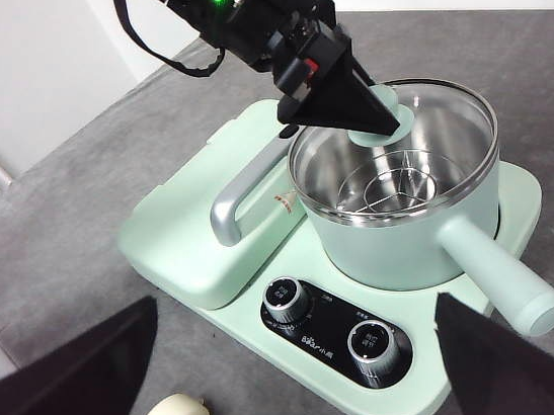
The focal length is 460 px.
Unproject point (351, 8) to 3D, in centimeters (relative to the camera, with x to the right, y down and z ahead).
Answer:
(14.3, -38.1, 86.5)

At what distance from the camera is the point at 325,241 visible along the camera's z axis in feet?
1.21

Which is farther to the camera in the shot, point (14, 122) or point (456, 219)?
point (14, 122)

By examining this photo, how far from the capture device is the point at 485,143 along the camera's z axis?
0.32 metres

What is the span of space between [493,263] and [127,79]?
5.139 feet

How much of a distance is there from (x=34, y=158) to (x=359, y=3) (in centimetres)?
113.3

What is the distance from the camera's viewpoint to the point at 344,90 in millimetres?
289

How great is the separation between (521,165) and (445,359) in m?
0.42

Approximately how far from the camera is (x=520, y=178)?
15.34 inches

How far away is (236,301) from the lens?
1.341ft

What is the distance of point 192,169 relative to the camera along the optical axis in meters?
0.52

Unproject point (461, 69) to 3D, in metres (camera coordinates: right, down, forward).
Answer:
(0.254, -0.191, 0.620)

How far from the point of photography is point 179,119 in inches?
31.52

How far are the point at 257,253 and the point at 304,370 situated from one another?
0.11m

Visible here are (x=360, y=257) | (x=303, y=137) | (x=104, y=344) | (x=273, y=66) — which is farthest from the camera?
(x=303, y=137)

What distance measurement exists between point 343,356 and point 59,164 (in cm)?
69.0

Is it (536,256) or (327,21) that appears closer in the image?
(327,21)

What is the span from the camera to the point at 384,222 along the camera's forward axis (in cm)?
30.1

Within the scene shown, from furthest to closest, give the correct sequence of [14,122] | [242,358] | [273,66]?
[14,122]
[242,358]
[273,66]

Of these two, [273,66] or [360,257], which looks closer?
[273,66]

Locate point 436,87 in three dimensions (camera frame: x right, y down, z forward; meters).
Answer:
(0.128, -0.097, 0.363)

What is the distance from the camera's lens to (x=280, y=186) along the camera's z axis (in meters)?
0.43

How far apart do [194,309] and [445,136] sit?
271 millimetres
